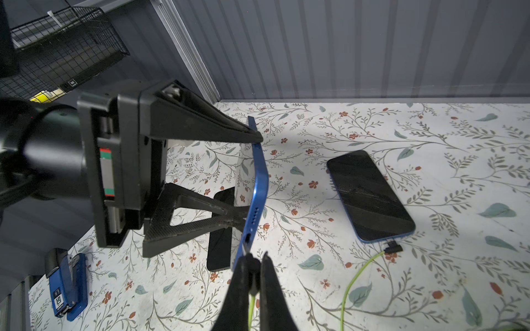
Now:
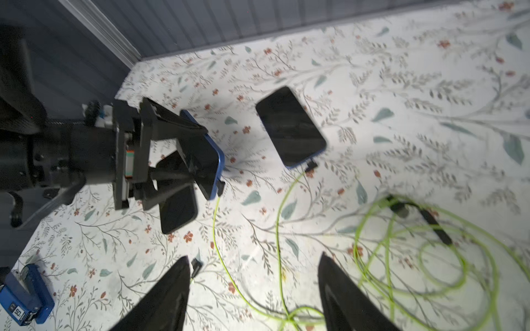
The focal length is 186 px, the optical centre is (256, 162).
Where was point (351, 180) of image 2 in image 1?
[453, 284]
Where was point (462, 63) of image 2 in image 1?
out of view
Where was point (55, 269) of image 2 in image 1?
[99, 267]
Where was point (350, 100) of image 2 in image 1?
[447, 183]
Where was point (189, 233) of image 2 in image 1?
hidden
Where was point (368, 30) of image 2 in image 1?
[469, 113]
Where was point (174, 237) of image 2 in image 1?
[217, 278]
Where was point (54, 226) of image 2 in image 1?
hidden
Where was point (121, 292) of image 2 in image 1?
[150, 320]
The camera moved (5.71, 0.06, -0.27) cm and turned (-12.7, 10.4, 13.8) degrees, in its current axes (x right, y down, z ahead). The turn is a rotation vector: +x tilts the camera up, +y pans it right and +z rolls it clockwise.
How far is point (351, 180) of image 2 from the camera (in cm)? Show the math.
Same point in image 1: (453, 284)
Lens distortion: small, but non-square pixels can throw off triangulation
Depth ≈ 25.2 cm
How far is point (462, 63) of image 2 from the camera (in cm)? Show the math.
Same point in image 1: out of view, so can't triangulate
Depth ≈ 26.2 cm
